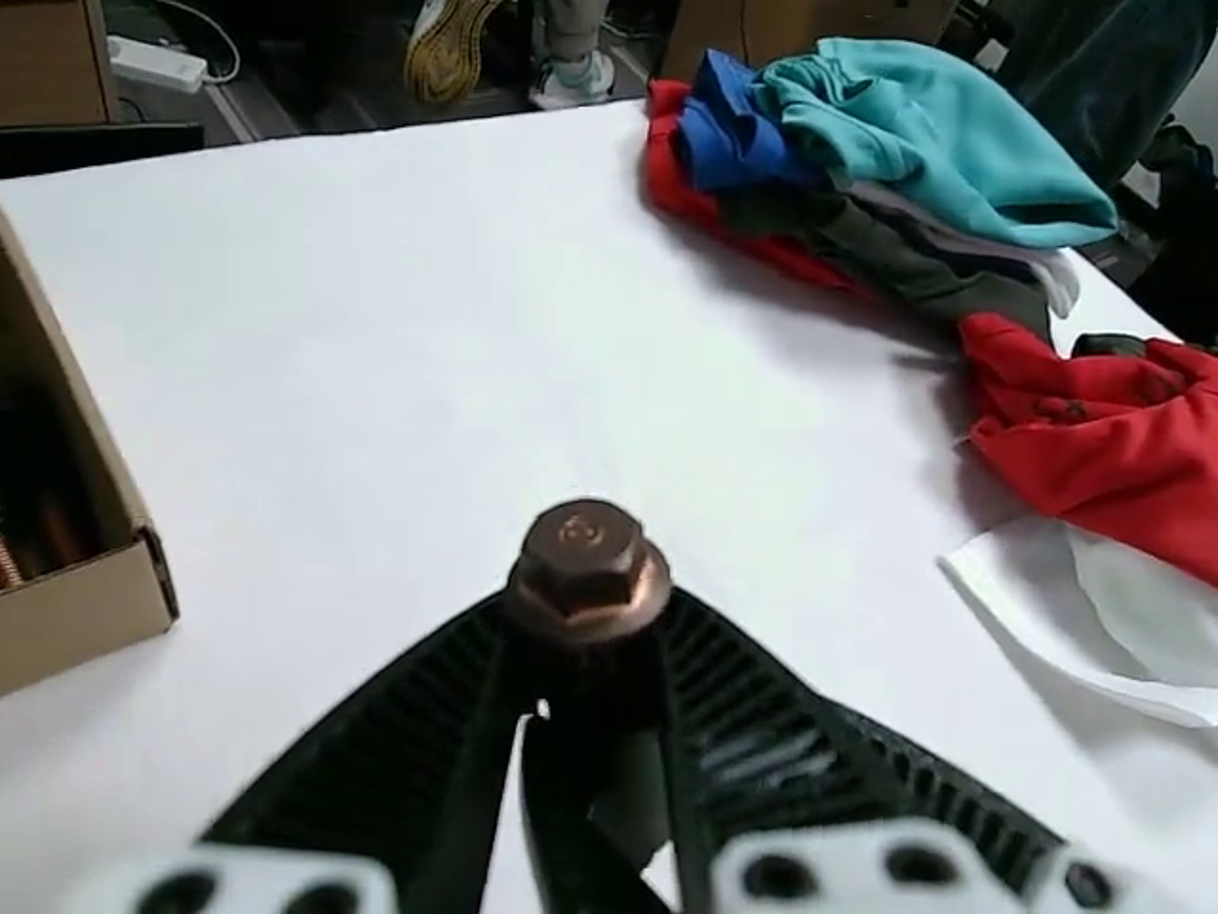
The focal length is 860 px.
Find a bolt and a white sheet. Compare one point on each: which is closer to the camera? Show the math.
Bolt: at (585, 556), depth ≈ 11.0 cm
White sheet: at (1114, 640), depth ≈ 32.8 cm
Depths: 11.0 < 32.8
Closer: bolt
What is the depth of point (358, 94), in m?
1.469
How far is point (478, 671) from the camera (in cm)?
10.4
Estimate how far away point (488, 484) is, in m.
0.290
